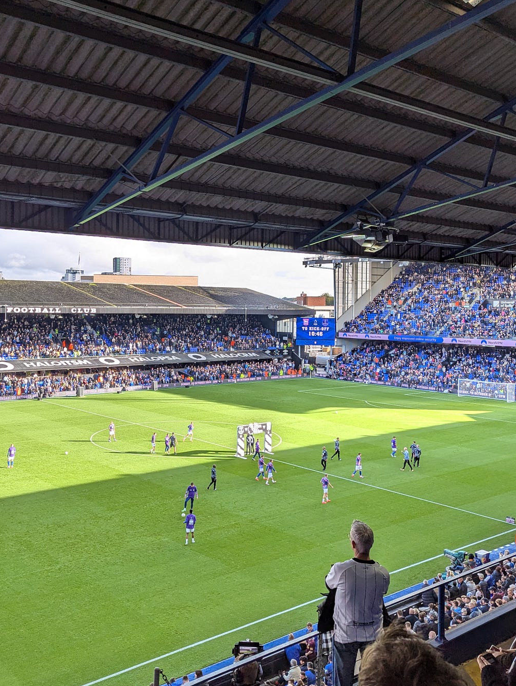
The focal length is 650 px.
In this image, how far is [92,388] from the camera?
2151 inches

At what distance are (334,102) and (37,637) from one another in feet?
41.2

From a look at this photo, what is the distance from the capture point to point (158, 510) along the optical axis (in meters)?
22.5

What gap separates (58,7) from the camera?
8.54 meters

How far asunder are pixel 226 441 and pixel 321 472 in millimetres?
7414

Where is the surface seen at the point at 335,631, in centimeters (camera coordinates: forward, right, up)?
(613, 70, -263)

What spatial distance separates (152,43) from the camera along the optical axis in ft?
31.6

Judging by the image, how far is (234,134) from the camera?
447 inches

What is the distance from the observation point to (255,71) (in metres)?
10.7

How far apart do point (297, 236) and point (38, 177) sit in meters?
8.23

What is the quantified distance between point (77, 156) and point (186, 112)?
2.39 m

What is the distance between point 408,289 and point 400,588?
6057 centimetres

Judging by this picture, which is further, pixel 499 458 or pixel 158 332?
pixel 158 332

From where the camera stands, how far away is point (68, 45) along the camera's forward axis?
9.18m

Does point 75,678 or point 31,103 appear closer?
point 31,103

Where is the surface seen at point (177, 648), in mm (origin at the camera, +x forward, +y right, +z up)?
(13602, -1682, -6261)

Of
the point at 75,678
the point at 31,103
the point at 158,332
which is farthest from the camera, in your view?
the point at 158,332

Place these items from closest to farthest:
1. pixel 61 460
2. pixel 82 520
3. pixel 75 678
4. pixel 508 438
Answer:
1. pixel 75 678
2. pixel 82 520
3. pixel 61 460
4. pixel 508 438

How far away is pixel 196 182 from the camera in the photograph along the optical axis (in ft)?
46.2

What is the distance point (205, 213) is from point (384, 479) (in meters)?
16.6

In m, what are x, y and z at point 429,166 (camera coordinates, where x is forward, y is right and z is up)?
(15.53, 4.07, 4.23)

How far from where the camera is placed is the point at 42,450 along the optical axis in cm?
3147

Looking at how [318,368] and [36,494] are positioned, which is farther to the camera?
[318,368]
